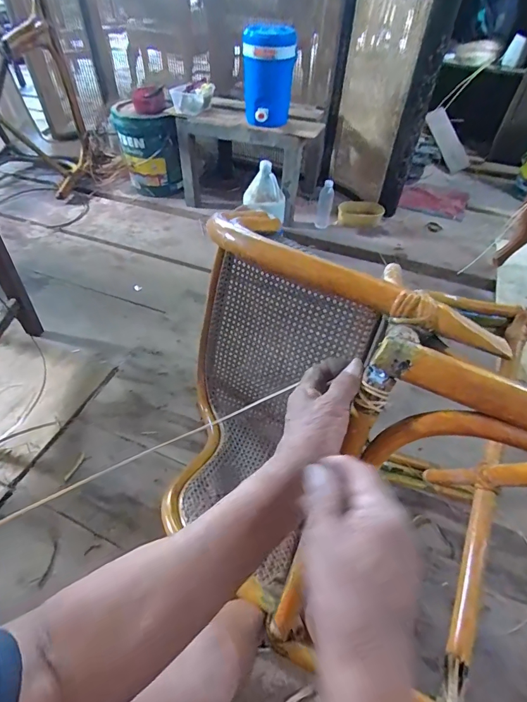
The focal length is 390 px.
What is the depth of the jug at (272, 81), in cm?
134.7
